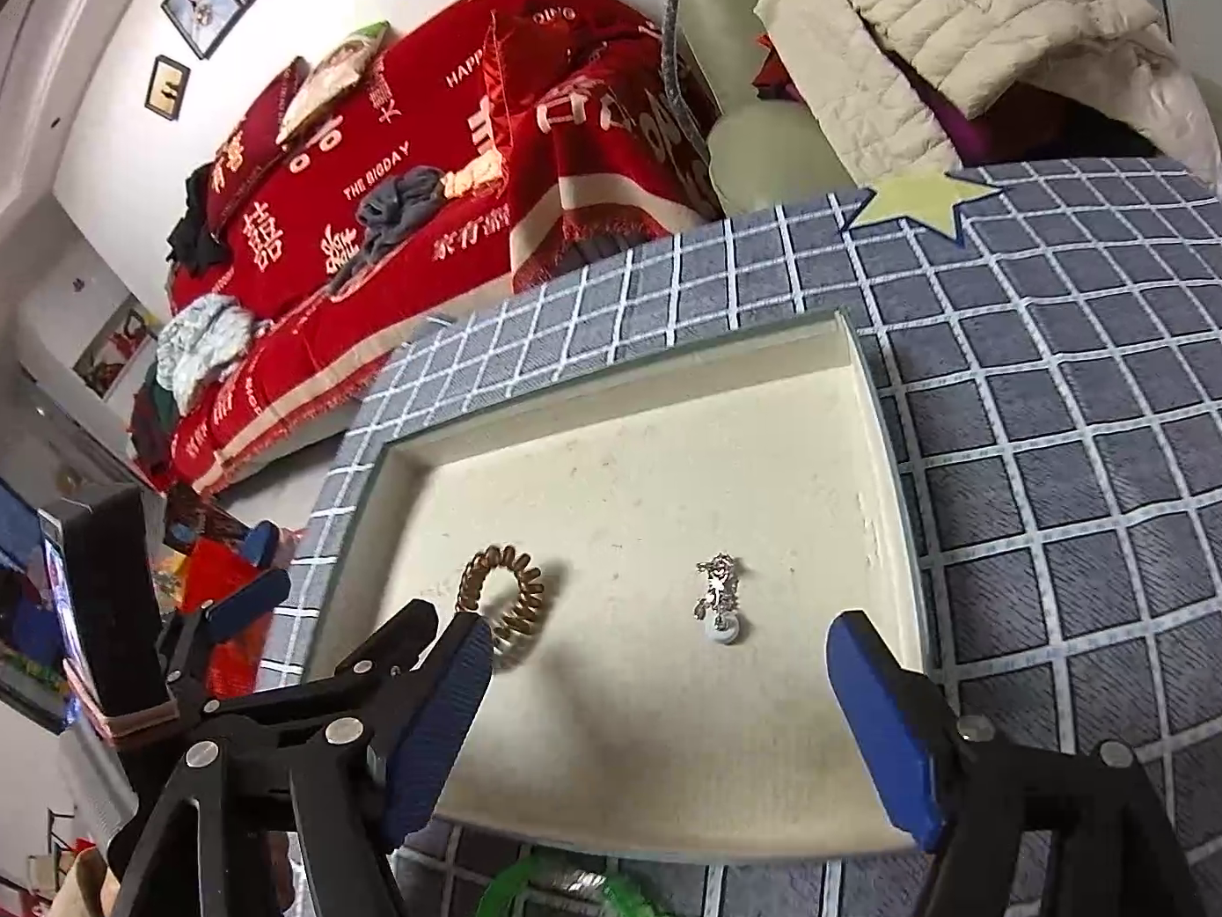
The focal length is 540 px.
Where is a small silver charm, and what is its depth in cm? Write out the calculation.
Pixel: (718, 616)
Edges: (715, 555), (717, 642)
Size in pixels = √((717 − 715)² + (642 − 555)²) = 87 px
Physical size ≈ 3.4 cm
Distance = focal length × physical size / size in pixels = 540 × 3.4 / 87 = 21.1 cm
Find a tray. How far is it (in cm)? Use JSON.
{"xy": [635, 735], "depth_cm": 18.4}
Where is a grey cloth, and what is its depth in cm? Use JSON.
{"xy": [406, 202], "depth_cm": 116.0}
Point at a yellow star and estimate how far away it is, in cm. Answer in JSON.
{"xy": [928, 199], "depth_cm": 29.3}
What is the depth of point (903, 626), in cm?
16.2
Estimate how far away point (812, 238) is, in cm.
31.5
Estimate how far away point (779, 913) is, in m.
0.129
